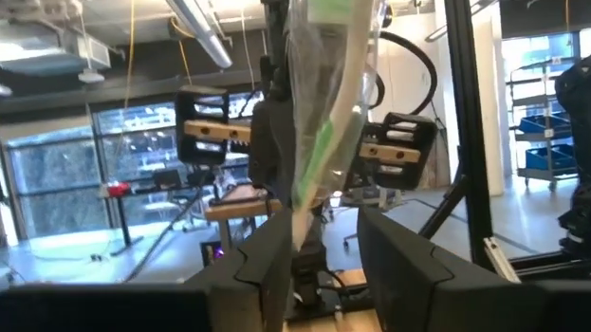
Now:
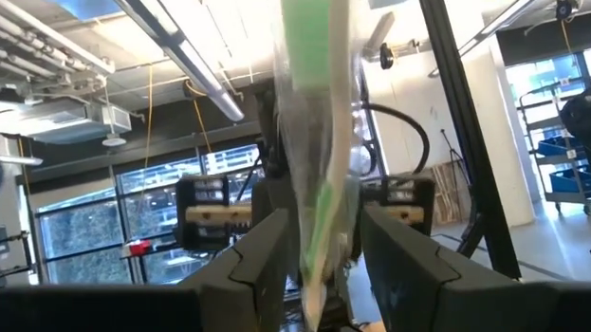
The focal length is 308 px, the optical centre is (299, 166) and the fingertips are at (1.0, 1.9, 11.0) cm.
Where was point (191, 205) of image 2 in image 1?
[189, 118]
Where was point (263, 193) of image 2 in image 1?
[264, 115]
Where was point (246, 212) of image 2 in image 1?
[245, 131]
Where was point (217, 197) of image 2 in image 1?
[217, 113]
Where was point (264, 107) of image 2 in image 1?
[276, 20]
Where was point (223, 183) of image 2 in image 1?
[223, 100]
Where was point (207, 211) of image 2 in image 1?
[205, 126]
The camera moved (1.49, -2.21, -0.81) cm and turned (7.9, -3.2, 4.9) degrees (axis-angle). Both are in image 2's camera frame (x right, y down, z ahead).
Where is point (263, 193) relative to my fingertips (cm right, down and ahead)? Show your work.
Same point in image 1: (264, 115)
Lens distortion: small
With the camera's turn undone = (264, 115) rotated by (-7.9, 3.2, -4.9) degrees = (279, 160)
Disparity in y = 160 − 193 = -33 px
Pixels from centre = 160 − 166 = -6 px
Depth = (focal length × move down − pixels from centre × move ahead) / disparity = (308 × (-2.21) − (-6) × (-0.81)) / (-33) = (-680.68 − 4.86) / (-33) = -685.54 / (-33) = 20.8 cm
Right of the camera = (x − centre x) × depth / focal length = (263 − 299) × 20.8 / 308 = -2.4 cm
Down from the camera = (y − centre y) × depth / focal length = (193 − 166) × 20.8 / 308 = 1.8 cm
From the fingertips = (right, down, depth) − fingertips = (-2.4, 1.8, 20.8) − (1.0, 1.9, 11.0) = (-3.4, -0.1, 9.8) cm
Would the fingertips close on that exact spot? no
